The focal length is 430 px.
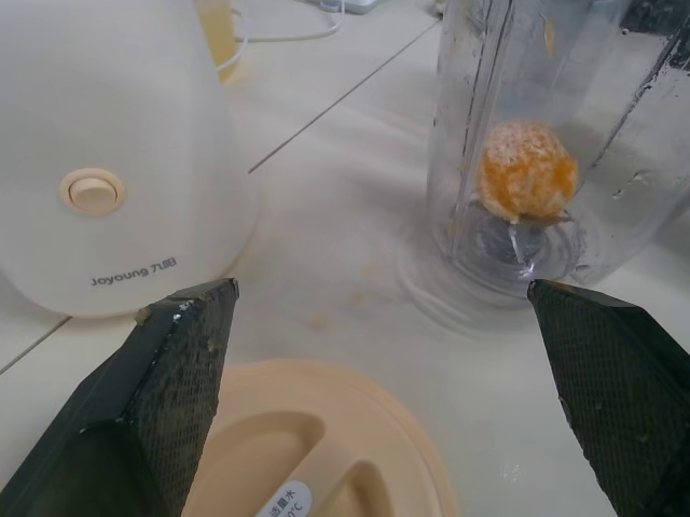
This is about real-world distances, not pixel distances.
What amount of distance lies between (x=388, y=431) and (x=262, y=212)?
17.4cm

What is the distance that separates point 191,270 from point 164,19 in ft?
0.386

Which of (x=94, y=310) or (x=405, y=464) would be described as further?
(x=94, y=310)

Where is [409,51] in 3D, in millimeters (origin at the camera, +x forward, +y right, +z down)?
(460, 70, -227)

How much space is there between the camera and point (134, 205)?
18.4 centimetres

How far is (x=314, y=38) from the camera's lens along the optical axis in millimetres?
461

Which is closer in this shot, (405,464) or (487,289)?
(405,464)

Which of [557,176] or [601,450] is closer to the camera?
[601,450]

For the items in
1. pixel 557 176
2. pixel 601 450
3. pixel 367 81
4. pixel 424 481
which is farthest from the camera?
pixel 367 81

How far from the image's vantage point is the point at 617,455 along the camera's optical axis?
69 millimetres

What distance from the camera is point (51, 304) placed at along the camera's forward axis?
0.214 meters

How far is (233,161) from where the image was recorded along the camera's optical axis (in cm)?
22.6

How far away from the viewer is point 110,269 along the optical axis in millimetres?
201

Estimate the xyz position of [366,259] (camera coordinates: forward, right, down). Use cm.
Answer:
(26.6, 1.3, 0.0)

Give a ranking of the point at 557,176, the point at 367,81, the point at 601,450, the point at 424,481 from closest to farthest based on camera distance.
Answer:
the point at 601,450
the point at 424,481
the point at 557,176
the point at 367,81

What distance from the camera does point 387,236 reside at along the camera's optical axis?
0.914 feet

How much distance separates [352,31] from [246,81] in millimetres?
154

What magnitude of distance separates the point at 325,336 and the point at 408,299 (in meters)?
0.054

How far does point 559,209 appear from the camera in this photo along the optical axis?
0.720 feet

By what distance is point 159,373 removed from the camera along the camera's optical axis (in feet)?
0.200

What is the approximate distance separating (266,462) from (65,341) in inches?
5.18

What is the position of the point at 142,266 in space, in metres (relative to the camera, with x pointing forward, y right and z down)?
(0.207, -0.098, 0.004)

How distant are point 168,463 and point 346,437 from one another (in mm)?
109
